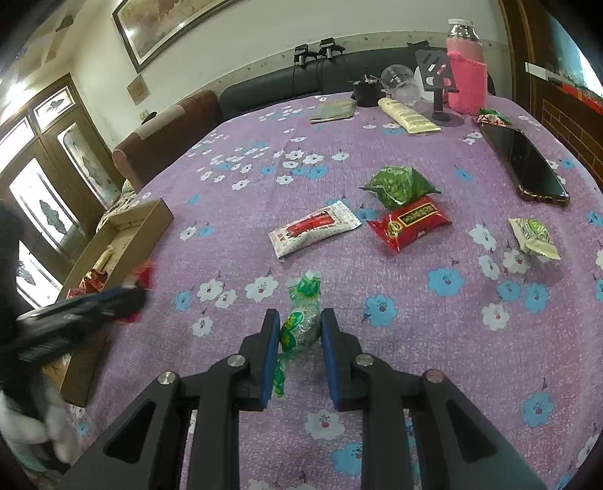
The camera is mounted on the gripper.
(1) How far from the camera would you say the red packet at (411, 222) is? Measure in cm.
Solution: Around 14.7 centimetres.
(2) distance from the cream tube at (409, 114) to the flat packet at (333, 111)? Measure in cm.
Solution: About 17.2 centimetres, straight-line.
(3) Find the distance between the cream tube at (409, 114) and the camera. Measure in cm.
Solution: It's 27.3 centimetres away.
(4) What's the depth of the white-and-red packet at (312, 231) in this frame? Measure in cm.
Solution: I'd estimate 18.1 centimetres.
